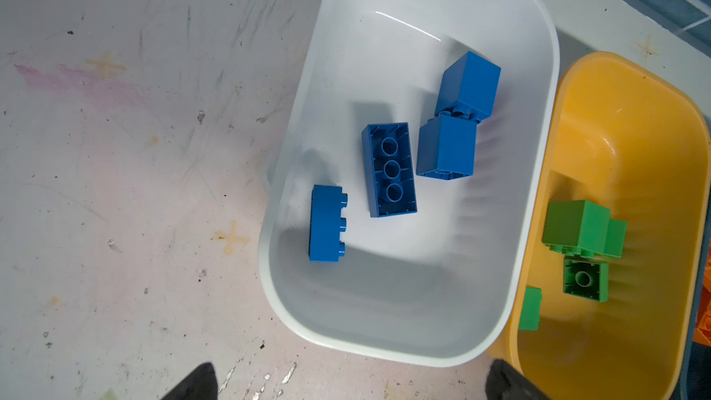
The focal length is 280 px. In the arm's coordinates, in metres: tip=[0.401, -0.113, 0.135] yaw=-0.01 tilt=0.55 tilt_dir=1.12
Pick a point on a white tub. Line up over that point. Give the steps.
White tub: at (414, 299)
Where the gripper would land: (309, 287)
Gap right in the image ≈ 0.085 m
Gap up in the image ≈ -0.015 m
Image right, in the arm's axes = (cos(yaw), sin(yaw)) = (cos(-0.01), sin(-0.01)) = (1.000, -0.010)
Image up, in the arm's axes = (-sin(yaw), cos(yaw)) = (0.010, 1.000)
Move = gap right × image right + gap up × image up = 0.085 × (1.000, -0.010) + (-0.015) × (0.010, 1.000) = (0.085, -0.016) m
New position = tip + move = (0.401, -0.113) + (0.085, -0.016) = (0.486, -0.129) m
Distance to move = √(0.085² + (-0.016)²) = 0.086 m
Lined up before the move (within 0.02 m)? 0.086 ≥ 0.02, so no
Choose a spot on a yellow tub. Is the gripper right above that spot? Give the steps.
Yellow tub: at (627, 157)
Where the gripper would land: (309, 287)
Gap right in the image ≈ 0.305 m
Gap up in the image ≈ 0.102 m
Image right, in the arm's axes = (cos(yaw), sin(yaw)) = (cos(-0.01), sin(-0.01)) = (1.000, -0.010)
Image up, in the arm's axes = (-sin(yaw), cos(yaw)) = (0.010, 1.000)
Move = gap right × image right + gap up × image up = 0.305 × (1.000, -0.010) + 0.102 × (0.010, 1.000) = (0.306, 0.099) m
New position = tip + move = (0.401, -0.113) + (0.306, 0.099) = (0.707, -0.014) m
Distance to move = √(0.306² + 0.099²) = 0.322 m
Lined up (within 0.02 m)? 0.322 ≥ 0.02, so no
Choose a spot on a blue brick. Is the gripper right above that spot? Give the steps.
Blue brick: at (384, 138)
Where the gripper would land: (309, 287)
Gap right in the image ≈ 0.052 m
Gap up in the image ≈ 0.102 m
Image right, in the arm's axes = (cos(yaw), sin(yaw)) = (cos(-0.01), sin(-0.01)) = (1.000, -0.010)
Image up, in the arm's axes = (-sin(yaw), cos(yaw)) = (0.010, 1.000)
Move = gap right × image right + gap up × image up = 0.052 × (1.000, -0.010) + 0.102 × (0.010, 1.000) = (0.053, 0.101) m
New position = tip + move = (0.401, -0.113) + (0.053, 0.101) = (0.454, -0.012) m
Distance to move = √(0.053² + 0.101²) = 0.114 m
Lined up (within 0.02 m)? 0.114 ≥ 0.02, so no
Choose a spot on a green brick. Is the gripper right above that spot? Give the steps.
Green brick: at (531, 302)
Where the gripper would land: (309, 287)
Gap right in the image ≈ 0.172 m
Gap up in the image ≈ -0.015 m
Image right, in the arm's axes = (cos(yaw), sin(yaw)) = (cos(-0.01), sin(-0.01)) = (1.000, -0.010)
Image up, in the arm's axes = (-sin(yaw), cos(yaw)) = (0.010, 1.000)
Move = gap right × image right + gap up × image up = 0.172 × (1.000, -0.010) + (-0.015) × (0.010, 1.000) = (0.172, -0.017) m
New position = tip + move = (0.401, -0.113) + (0.172, -0.017) = (0.573, -0.130) m
Distance to move = √(0.172² + (-0.017)²) = 0.173 m
Lined up (within 0.02 m)? 0.173 ≥ 0.02, so no
